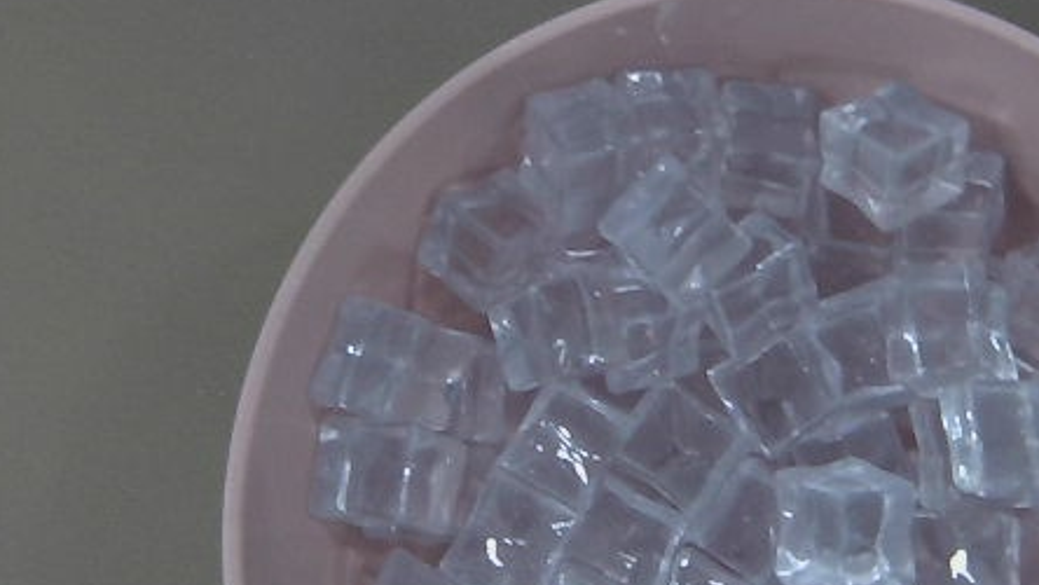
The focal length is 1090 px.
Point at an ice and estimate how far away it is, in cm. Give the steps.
Position in the image: (890, 143)
Opposite edges: (829, 188), (958, 117)
Apparent span = √((958 − 829)² + (188 − 117)²) = 147 px
Real span ≈ 3.1 cm
Depth = focal length × real span ÷ apparent span = 1090 × 3.1 ÷ 147 = 23.0 cm
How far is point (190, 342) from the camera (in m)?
0.292
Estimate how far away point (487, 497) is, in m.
0.235
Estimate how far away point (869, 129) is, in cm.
23.0
